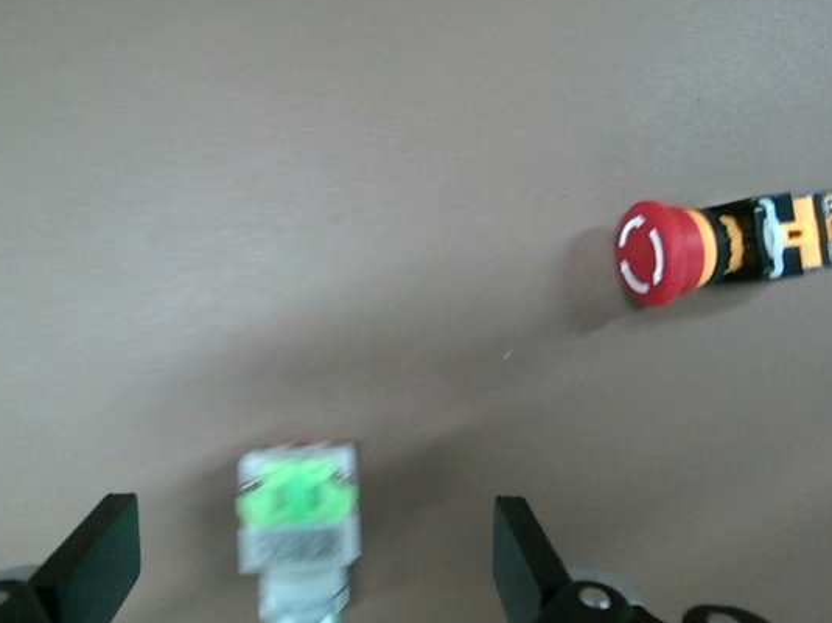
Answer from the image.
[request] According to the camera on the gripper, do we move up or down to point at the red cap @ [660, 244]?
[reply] up
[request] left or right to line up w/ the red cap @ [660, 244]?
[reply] right
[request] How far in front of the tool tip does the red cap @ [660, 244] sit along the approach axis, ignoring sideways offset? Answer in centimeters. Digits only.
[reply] 5.7
